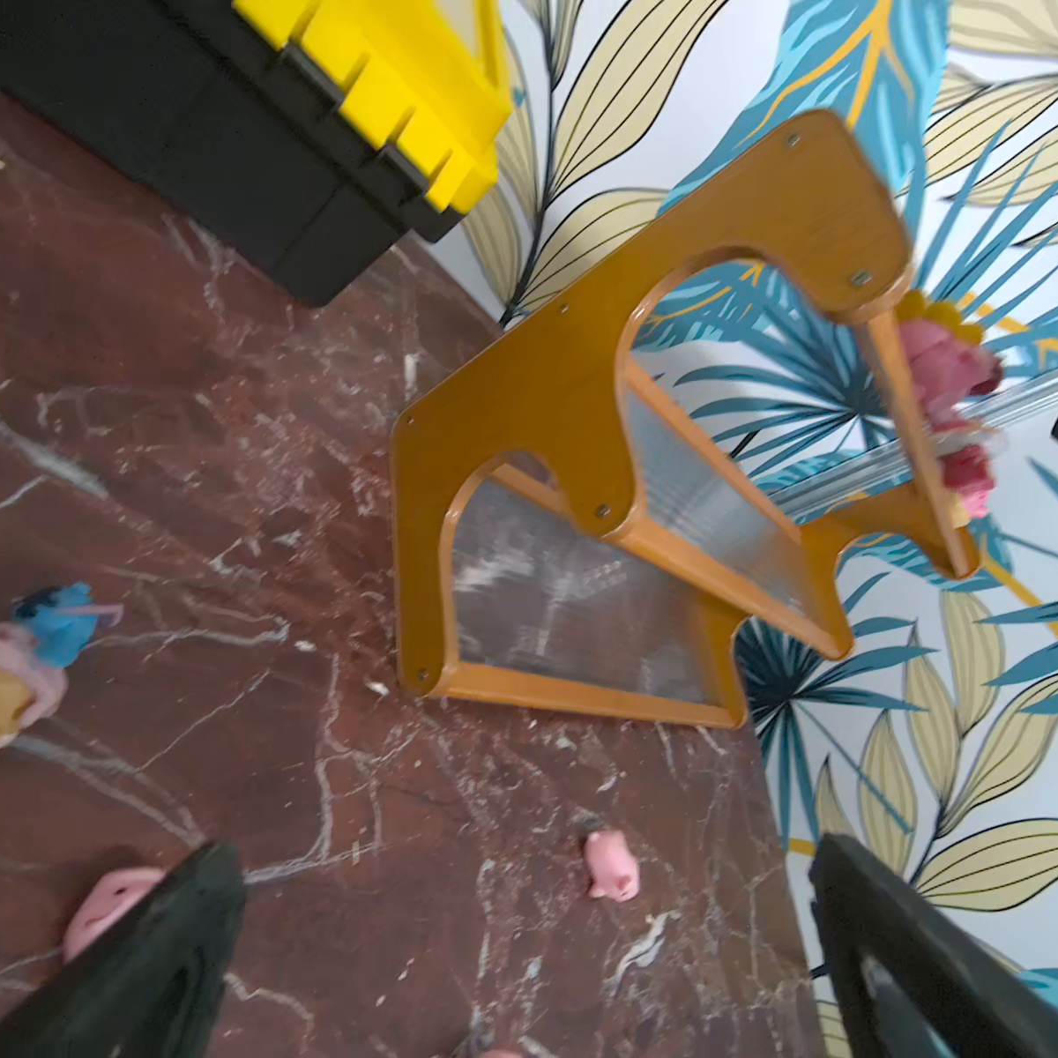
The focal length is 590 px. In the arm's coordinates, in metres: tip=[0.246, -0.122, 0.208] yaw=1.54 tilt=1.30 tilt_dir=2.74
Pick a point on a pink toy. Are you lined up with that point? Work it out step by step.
Pink toy: at (612, 865)
Spot straight below the gripper: (31, 937)
Offset right in the image ≈ 0.325 m
Offset up in the image ≈ 0.058 m
Image right, in the arm's axes = (cos(yaw), sin(yaw)) = (cos(1.54), sin(1.54)) = (0.031, 1.000)
Image up, in the arm's axes = (-sin(yaw), cos(yaw)) = (-1.000, 0.031)
Move = offset right × image right + offset up × image up = 0.325 × (0.031, 1.000) + 0.058 × (-1.000, 0.031) = (-0.048, 0.327) m
Target = tip + move = (0.246, -0.122) + (-0.048, 0.327) = (0.198, 0.205) m
Length of the move = √((-0.048)² + 0.327²) = 0.331 m
Lined up (within 0.02 m)? 0.331 ≥ 0.02, so no
